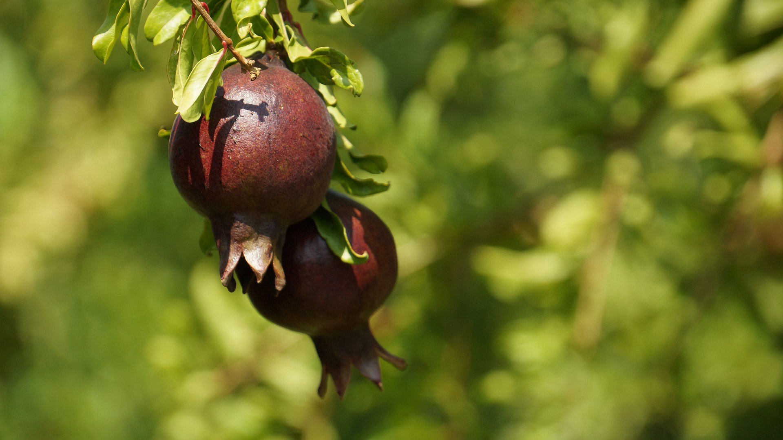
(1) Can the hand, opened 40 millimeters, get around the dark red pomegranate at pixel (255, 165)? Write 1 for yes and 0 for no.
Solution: 0
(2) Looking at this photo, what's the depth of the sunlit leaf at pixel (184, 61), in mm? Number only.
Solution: 431
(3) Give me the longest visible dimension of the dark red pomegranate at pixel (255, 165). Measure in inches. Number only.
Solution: 4
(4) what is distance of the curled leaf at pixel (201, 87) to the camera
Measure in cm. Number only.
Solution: 41
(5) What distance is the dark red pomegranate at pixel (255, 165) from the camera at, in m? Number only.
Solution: 0.43
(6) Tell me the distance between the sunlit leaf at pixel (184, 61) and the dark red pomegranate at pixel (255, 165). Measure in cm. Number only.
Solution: 5
